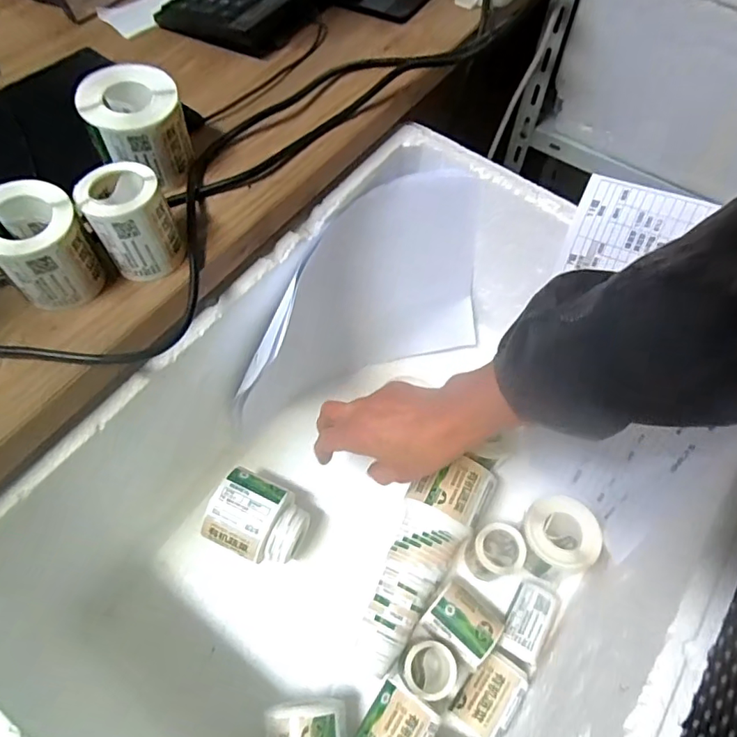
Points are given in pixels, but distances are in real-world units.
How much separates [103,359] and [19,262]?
0.228 feet

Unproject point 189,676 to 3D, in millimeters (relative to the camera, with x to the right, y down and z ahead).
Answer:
(-165, 284, 483)

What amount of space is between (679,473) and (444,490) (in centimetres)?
19.4

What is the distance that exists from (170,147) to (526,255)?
1.074 ft

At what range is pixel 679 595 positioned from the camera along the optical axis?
32.1cm

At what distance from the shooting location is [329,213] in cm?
44.6

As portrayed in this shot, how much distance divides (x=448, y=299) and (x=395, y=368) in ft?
0.33

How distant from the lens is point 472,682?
44.3 centimetres

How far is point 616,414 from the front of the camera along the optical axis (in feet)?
1.08

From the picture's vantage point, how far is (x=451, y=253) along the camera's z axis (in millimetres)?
557

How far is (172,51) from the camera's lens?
0.51 meters

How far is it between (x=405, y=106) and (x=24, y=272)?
0.34 m

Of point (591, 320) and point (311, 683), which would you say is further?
point (311, 683)

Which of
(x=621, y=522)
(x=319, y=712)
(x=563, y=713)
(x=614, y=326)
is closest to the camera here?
(x=614, y=326)

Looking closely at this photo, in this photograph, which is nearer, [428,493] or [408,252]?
[428,493]

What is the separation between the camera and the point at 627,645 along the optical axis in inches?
13.35

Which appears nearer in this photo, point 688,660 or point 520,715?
point 688,660

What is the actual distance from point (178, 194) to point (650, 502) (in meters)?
0.45

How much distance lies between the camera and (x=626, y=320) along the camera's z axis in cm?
29.7

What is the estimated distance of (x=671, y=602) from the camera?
0.32m

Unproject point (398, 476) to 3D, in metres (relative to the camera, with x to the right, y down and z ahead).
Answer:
(0.024, 0.088, 0.426)

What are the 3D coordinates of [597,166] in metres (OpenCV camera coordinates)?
(0.326, -0.288, 0.745)

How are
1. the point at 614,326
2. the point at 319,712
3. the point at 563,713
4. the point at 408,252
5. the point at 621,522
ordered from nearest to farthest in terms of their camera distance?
the point at 614,326 → the point at 563,713 → the point at 319,712 → the point at 621,522 → the point at 408,252
